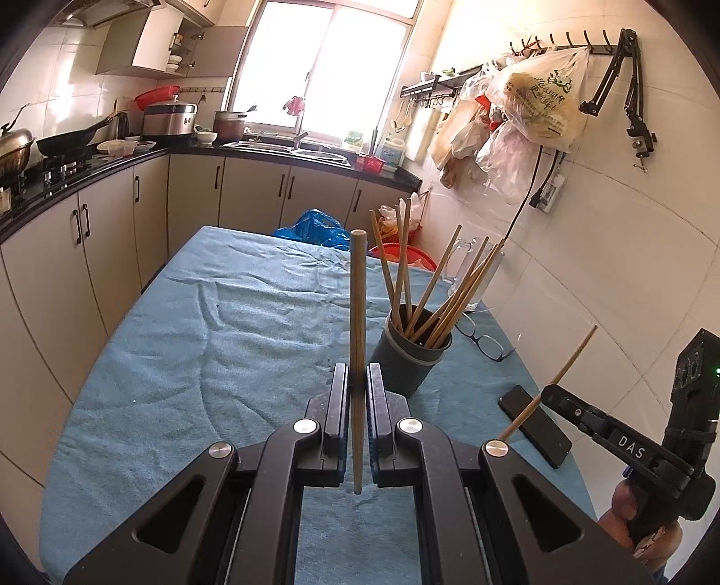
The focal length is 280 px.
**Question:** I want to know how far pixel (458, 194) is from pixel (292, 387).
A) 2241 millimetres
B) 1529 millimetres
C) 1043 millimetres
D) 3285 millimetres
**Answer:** C

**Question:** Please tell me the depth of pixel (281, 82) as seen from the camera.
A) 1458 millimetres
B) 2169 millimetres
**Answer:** A

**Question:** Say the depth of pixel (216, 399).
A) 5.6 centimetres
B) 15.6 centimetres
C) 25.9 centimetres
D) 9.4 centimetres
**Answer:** C

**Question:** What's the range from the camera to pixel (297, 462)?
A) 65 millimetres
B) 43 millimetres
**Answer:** A

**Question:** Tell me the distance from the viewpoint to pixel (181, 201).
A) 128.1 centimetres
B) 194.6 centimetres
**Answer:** A

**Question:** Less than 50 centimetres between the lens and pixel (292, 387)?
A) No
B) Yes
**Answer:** B

